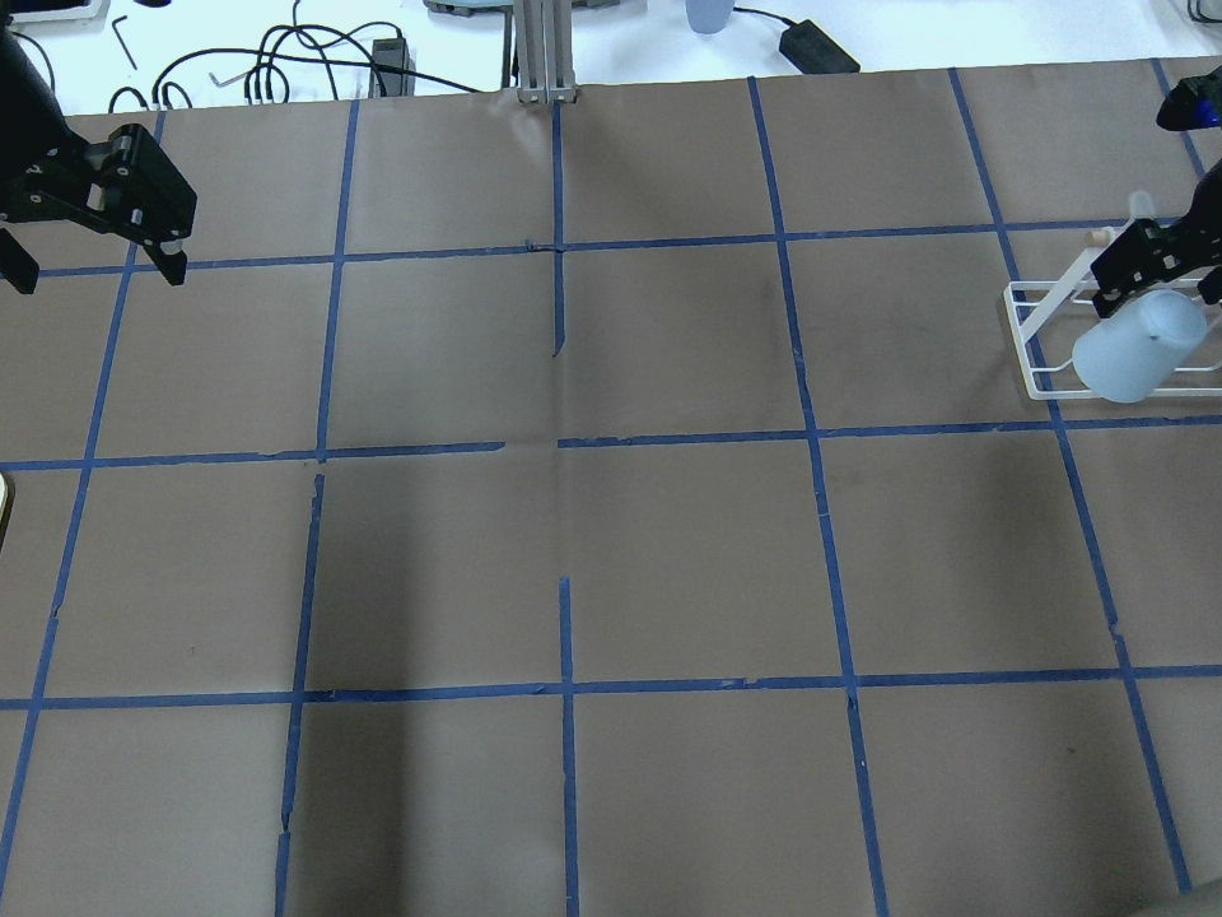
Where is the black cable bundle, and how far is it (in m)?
(284, 43), 1.232 m
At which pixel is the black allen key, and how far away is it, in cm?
(113, 26), 128.8 cm
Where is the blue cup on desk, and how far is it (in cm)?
(708, 17), 118.7 cm
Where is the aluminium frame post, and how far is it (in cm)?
(545, 56), 100.2 cm
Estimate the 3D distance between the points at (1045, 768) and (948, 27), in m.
0.960
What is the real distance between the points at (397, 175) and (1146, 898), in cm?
99.2
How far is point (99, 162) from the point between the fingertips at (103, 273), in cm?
10.9
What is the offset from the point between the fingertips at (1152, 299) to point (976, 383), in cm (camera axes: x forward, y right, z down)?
15.3, -7.1, 5.7
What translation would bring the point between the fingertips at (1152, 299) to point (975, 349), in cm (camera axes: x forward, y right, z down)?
16.6, -6.6, 2.1
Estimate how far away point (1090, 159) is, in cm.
99.1
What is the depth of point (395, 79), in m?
1.174
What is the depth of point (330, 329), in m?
0.953
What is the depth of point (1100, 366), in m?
0.777
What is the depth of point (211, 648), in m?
0.822
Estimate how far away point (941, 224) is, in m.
0.962
